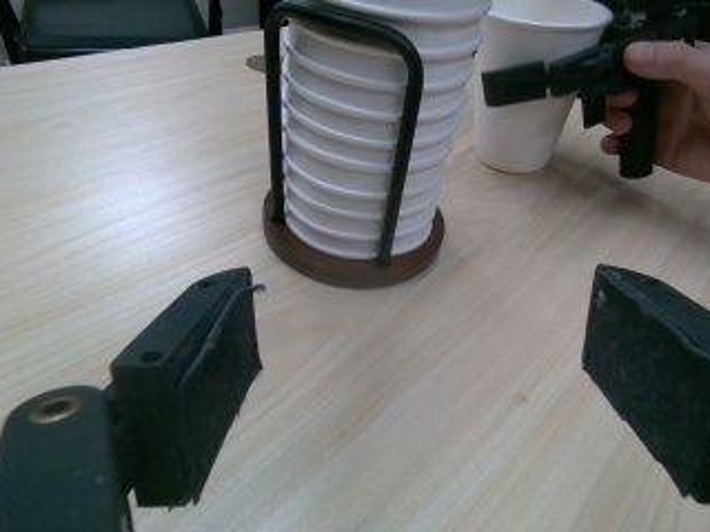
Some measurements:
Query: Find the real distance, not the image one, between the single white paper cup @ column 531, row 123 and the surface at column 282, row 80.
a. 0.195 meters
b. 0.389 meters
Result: a.
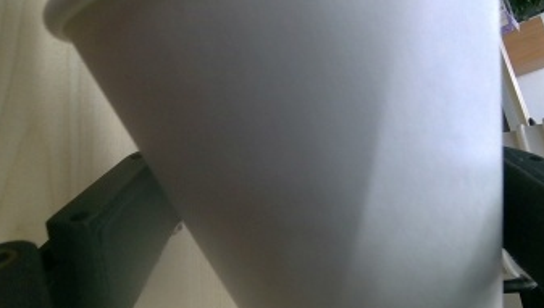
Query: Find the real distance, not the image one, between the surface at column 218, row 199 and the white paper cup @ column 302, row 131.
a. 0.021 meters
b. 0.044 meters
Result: a.
